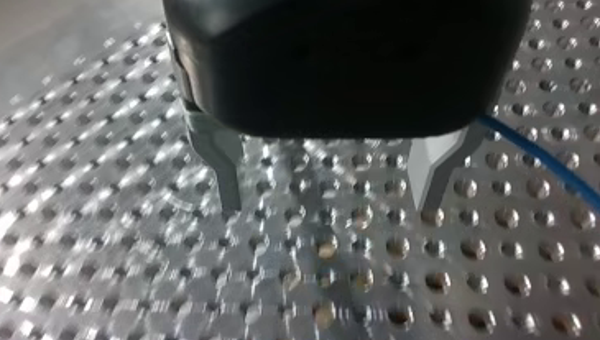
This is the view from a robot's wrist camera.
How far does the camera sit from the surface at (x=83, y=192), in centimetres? approx. 23.2 cm
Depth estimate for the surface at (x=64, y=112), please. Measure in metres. approx. 0.263 m
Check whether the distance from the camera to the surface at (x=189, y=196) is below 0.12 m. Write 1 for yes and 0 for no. 0
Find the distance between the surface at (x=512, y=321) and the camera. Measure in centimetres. approx. 17.9 cm
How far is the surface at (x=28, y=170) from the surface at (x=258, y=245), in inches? approx. 5.0 in
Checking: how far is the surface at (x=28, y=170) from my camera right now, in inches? approx. 9.6 in
